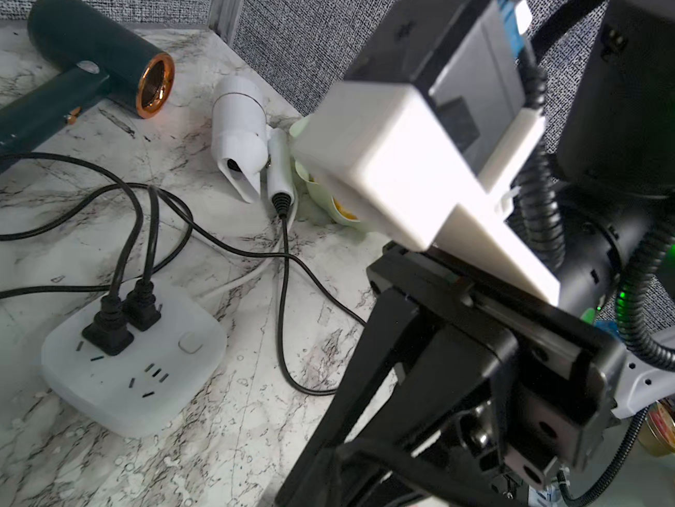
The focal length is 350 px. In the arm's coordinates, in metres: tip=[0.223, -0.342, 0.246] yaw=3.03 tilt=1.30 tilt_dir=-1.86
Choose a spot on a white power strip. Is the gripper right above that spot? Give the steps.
White power strip: at (180, 381)
Spot straight below the gripper: (359, 479)
Gap right in the image ≈ -0.055 m
Gap up in the image ≈ 0.096 m
Image right, in the arm's axes = (cos(yaw), sin(yaw)) = (cos(3.03), sin(3.03)) = (-0.994, 0.111)
Image up, in the arm's axes = (-sin(yaw), cos(yaw)) = (-0.111, -0.994)
Move = gap right × image right + gap up × image up = -0.055 × (-0.994, 0.111) + 0.096 × (-0.111, -0.994) = (0.044, -0.102) m
New position = tip + move = (0.223, -0.342) + (0.044, -0.102) = (0.267, -0.444) m
Length of the move = √(0.044² + (-0.102)²) = 0.111 m
Lined up (within 0.02 m)? 0.111 ≥ 0.02, so no
